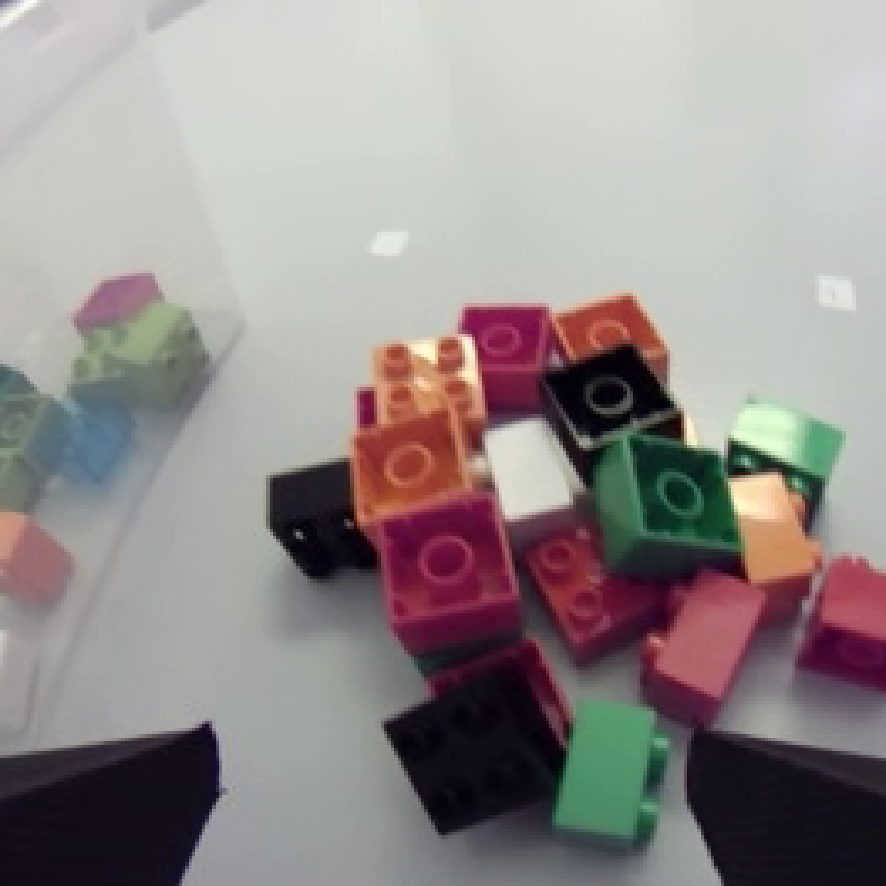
> Which way, left or right, should the green brick located at x=611, y=776 be dragged across the image to reach the black brick located at x=476, y=752?
left
> Fingers open to 2 cm. Is the black brick located at x=476, y=752 narrow enough for them?
no
